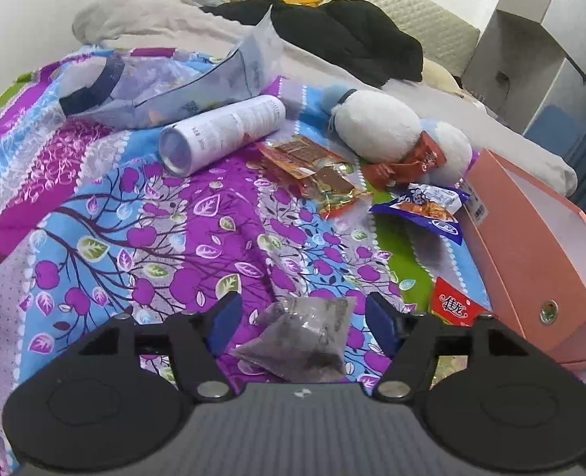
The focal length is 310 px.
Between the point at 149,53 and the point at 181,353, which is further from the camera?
the point at 149,53

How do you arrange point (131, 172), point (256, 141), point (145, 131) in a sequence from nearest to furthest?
point (131, 172) → point (145, 131) → point (256, 141)

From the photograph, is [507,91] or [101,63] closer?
[101,63]

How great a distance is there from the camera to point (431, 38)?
1.525 m

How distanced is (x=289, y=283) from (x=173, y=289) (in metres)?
0.089

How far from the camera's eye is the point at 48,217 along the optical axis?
6.46 inches

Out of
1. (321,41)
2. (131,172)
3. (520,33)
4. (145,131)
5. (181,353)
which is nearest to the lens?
(181,353)

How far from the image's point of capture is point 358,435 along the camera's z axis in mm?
47

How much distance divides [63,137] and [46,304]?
239 mm

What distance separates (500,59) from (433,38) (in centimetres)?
62.4

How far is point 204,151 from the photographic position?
30.1 cm

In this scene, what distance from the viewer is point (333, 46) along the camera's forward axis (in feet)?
2.081

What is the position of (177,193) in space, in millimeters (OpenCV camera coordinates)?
(-113, -43, 284)

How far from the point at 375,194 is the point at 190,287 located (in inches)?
11.22

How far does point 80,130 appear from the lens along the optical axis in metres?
0.290

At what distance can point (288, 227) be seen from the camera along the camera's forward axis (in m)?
0.305

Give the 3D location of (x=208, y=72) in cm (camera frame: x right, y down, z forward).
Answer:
(-9.5, -18.2, 29.5)

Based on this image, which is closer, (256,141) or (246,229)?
(246,229)

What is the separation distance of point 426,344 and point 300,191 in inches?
11.05

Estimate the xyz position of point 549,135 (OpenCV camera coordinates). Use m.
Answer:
(1.640, -0.644, 1.368)

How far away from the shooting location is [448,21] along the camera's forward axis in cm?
143.6

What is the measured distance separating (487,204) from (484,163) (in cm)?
7.0

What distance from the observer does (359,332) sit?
23.4 centimetres
